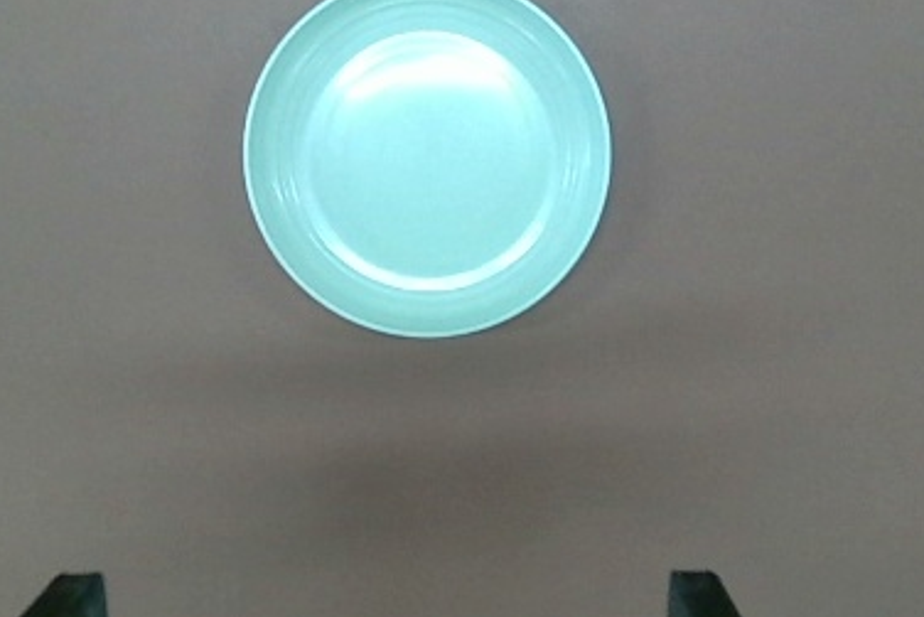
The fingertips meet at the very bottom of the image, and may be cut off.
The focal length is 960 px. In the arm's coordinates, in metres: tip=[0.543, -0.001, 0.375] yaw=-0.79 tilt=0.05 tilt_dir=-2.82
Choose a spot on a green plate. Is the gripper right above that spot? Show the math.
Green plate: at (423, 151)
Going straight down, the gripper lands at: (446, 255)
Error right in the image ≈ -0.011 m
Error up in the image ≈ 0.059 m
Image right, in the arm's axes = (cos(yaw), sin(yaw)) = (cos(-0.79), sin(-0.79)) = (0.704, -0.710)
Image up, in the arm's axes = (-sin(yaw), cos(yaw)) = (0.710, 0.704)
Move = error right · image right + error up · image up = -0.011 · (0.704, -0.710) + 0.059 · (0.710, 0.704) = (0.034, 0.049) m
Target = tip + move = (0.543, -0.001) + (0.034, 0.049) = (0.577, 0.048) m
Distance to move = √(0.034² + 0.049²) = 0.060 m
Lined up (within 0.02 m)? 0.060 ≥ 0.02, so no
